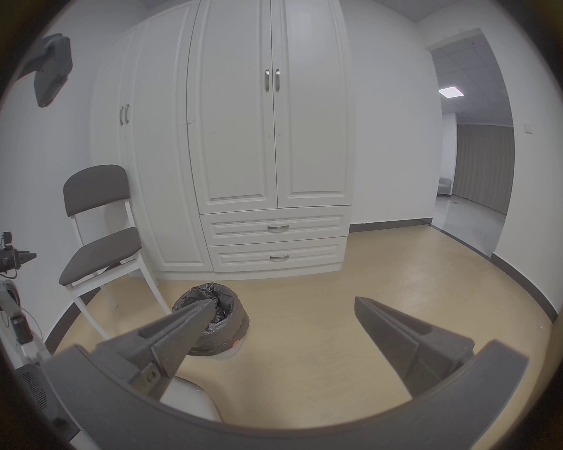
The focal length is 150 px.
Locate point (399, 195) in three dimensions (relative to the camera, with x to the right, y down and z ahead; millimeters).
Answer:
(1269, -317, 1363)

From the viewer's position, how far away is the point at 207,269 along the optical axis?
2.760 feet

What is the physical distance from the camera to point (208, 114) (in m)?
0.540

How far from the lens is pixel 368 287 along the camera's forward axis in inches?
30.54

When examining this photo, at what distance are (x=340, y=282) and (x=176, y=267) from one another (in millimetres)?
1023

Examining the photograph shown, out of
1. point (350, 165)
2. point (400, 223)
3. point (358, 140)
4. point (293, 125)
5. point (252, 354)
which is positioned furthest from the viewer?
point (400, 223)

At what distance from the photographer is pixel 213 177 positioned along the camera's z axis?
65.3 cm

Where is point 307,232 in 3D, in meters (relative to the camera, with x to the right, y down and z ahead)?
(0.139, 0.036, 0.802)

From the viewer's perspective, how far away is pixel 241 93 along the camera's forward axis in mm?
520

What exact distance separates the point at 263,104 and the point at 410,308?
4.003 feet

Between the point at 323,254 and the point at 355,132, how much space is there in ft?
2.229

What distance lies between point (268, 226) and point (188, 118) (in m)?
0.652

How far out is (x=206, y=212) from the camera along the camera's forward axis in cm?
71.2

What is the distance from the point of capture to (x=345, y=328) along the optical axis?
1.861ft

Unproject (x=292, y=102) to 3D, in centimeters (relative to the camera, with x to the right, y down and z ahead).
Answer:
(4.7, -53.8, 55.6)

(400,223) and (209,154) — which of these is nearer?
(209,154)

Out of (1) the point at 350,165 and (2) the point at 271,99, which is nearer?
(2) the point at 271,99

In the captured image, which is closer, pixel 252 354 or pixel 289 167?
pixel 252 354

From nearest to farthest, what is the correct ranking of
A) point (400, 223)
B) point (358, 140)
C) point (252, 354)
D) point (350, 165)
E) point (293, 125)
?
1. point (252, 354)
2. point (293, 125)
3. point (350, 165)
4. point (358, 140)
5. point (400, 223)

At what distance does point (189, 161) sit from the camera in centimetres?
61.0

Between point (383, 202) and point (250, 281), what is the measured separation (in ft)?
4.774

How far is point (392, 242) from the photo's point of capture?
1.223m

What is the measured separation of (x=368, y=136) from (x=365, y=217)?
0.775 meters
